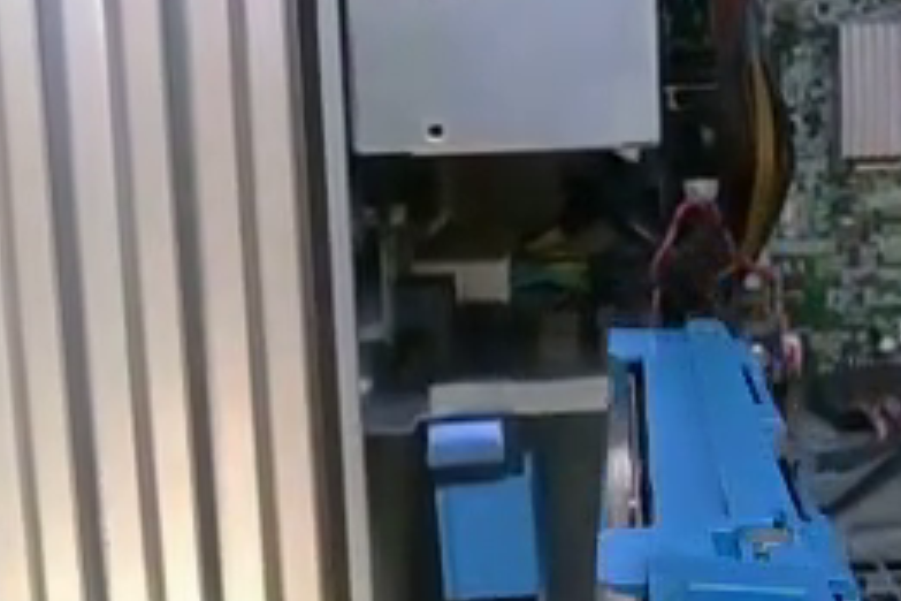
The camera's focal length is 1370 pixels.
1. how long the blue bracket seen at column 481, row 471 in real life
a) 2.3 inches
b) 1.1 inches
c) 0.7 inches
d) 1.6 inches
d
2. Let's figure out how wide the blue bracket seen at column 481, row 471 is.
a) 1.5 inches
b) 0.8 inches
b
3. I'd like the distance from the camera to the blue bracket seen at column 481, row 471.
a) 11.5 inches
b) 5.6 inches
a
